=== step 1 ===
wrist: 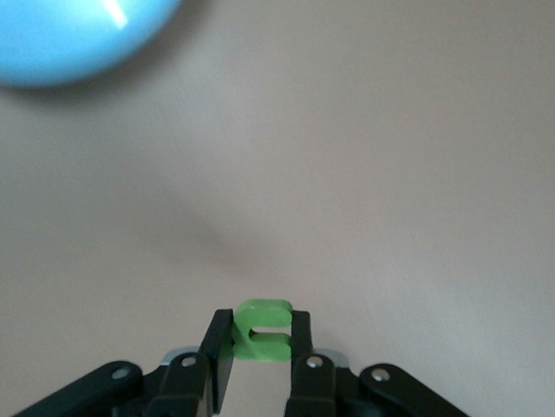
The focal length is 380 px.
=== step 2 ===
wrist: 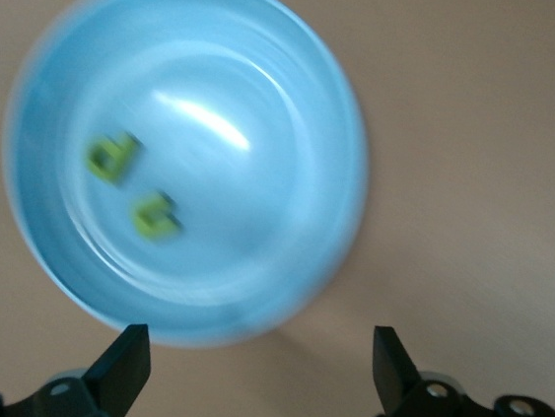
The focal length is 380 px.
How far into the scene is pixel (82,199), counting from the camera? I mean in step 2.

23.2 cm

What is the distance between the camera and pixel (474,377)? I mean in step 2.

21.9 cm

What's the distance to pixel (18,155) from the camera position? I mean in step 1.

23.3 cm

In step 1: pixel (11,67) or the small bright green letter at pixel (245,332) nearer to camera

the small bright green letter at pixel (245,332)

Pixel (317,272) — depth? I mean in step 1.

23.1 cm

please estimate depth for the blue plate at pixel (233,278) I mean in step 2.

22.3 cm

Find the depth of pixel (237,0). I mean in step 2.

20.4 cm

